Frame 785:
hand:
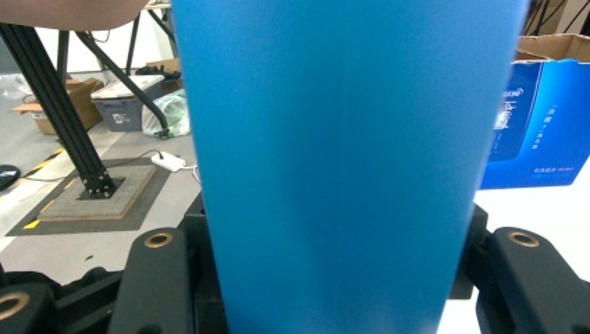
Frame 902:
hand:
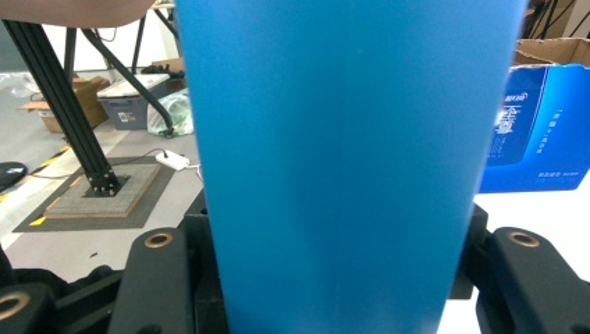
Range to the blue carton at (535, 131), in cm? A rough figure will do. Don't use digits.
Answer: thirty-three centimetres
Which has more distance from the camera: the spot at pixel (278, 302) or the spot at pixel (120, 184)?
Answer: the spot at pixel (120, 184)
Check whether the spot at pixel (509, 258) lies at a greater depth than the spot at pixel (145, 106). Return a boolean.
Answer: false
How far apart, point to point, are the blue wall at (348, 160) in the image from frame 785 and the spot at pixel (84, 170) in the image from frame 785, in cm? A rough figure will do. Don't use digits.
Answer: one hundred eighty-five centimetres
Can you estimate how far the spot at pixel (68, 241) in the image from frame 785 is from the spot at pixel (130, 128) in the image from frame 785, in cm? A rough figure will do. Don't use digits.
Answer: one hundred twenty-three centimetres
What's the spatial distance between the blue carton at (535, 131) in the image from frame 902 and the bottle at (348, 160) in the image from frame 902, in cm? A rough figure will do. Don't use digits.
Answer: thirty-eight centimetres
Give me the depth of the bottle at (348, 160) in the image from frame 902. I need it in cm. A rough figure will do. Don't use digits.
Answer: five centimetres
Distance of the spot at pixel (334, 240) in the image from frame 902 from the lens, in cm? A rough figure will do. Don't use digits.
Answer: six centimetres
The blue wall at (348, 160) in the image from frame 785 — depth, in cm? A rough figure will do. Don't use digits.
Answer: five centimetres
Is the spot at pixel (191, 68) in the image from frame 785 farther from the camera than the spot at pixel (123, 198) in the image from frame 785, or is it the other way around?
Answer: the spot at pixel (123, 198) in the image from frame 785
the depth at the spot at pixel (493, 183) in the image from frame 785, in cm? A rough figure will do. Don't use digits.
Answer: thirty-eight centimetres
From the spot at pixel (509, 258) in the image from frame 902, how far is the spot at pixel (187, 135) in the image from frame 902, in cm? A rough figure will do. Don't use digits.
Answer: two hundred thirty-one centimetres
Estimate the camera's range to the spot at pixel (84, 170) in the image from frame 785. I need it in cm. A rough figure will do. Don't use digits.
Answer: one hundred fifty-four centimetres
